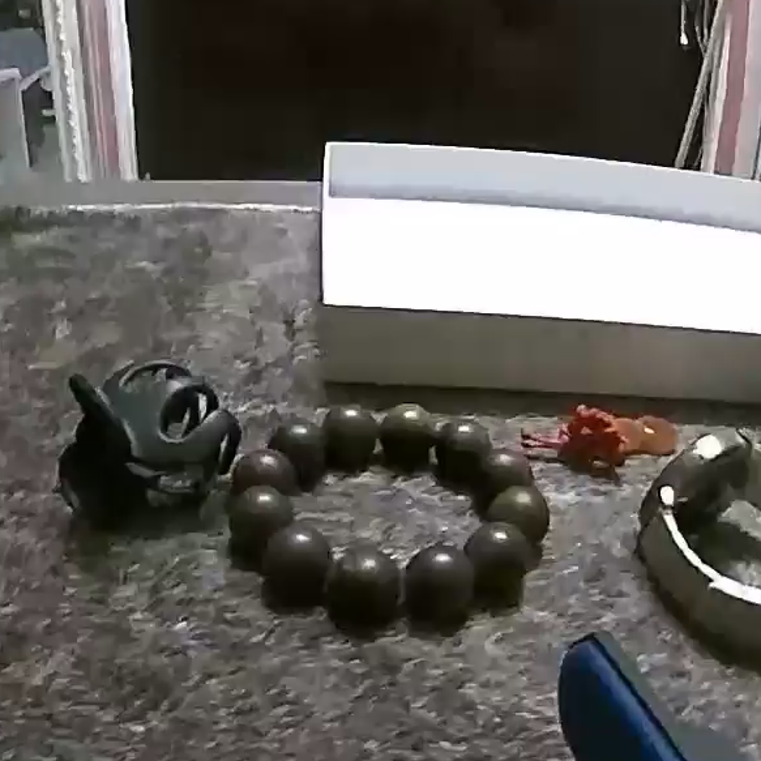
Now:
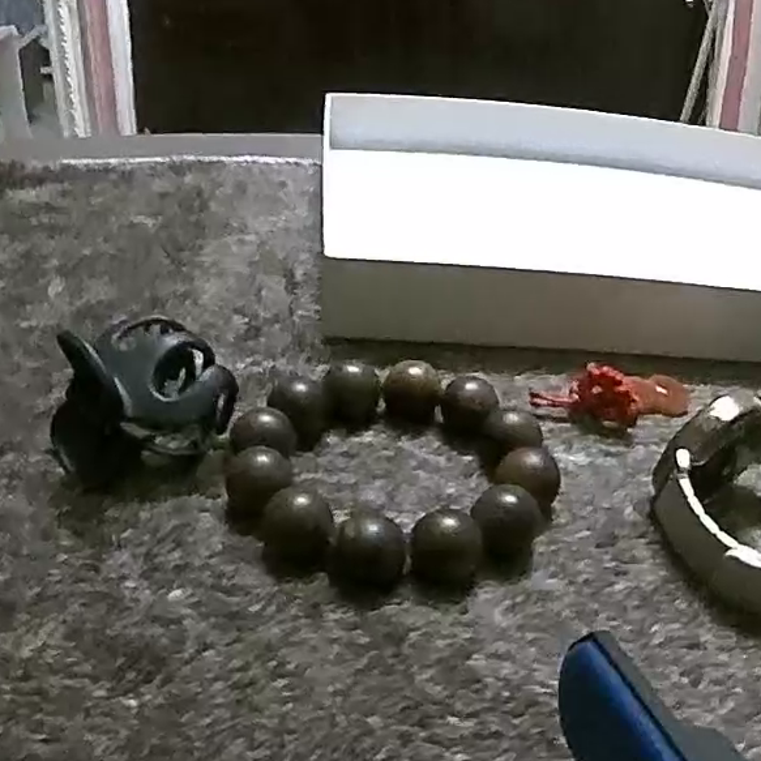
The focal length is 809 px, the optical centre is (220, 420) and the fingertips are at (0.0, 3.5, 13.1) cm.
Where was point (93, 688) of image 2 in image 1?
[101, 714]
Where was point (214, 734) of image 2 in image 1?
[218, 757]
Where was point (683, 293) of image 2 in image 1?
[672, 335]
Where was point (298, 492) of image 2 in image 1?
[298, 530]
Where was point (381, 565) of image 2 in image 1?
[377, 599]
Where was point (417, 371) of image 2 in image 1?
[412, 414]
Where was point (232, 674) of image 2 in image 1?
[235, 701]
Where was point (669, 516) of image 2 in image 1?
[654, 551]
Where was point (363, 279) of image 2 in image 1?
[361, 325]
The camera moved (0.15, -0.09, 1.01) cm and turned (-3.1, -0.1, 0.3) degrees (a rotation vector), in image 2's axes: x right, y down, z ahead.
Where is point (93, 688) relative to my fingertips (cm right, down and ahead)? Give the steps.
In image 1: (101, 714)
Lens distortion: too large to triangulate
Depth by eye ≈ 17.7 cm
Right of the camera ≈ -2.9 cm
Down from the camera ≈ 6.1 cm
From the fingertips = (right, down, depth) − fingertips = (-2.9, 6.1, 17.7) − (0.0, 3.5, 13.1) = (-2.9, 2.6, 4.6) cm
Between the fingers? no
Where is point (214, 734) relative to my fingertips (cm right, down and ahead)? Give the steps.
In image 1: (218, 757)
Lens distortion: too large to triangulate
Depth by eye ≈ 16.6 cm
Right of the camera ≈ -0.1 cm
Down from the camera ≈ 6.8 cm
From the fingertips = (right, down, depth) − fingertips = (-0.1, 6.8, 16.6) − (0.0, 3.5, 13.1) = (-0.1, 3.3, 3.5) cm
Between the fingers? no
